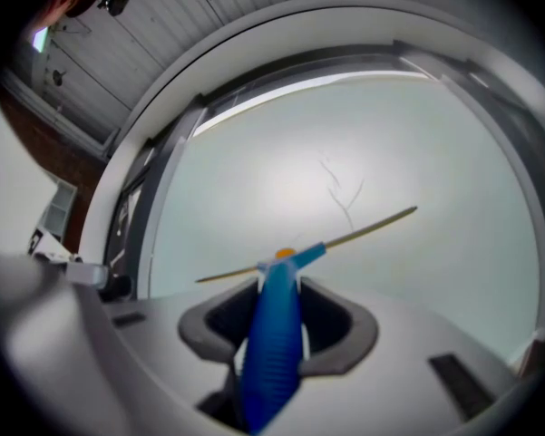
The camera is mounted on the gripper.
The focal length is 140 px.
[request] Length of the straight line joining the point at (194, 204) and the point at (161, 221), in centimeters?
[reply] 26.1 centimetres
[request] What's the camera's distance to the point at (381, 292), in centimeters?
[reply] 20.1 centimetres
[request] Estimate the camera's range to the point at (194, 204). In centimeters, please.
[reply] 48.6 centimetres
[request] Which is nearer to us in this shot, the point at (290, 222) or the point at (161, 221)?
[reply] The point at (290, 222)
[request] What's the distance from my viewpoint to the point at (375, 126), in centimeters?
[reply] 29.8 centimetres
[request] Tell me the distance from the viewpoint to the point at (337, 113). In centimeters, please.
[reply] 36.4 centimetres
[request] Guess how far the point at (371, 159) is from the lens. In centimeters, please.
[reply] 28.1 centimetres
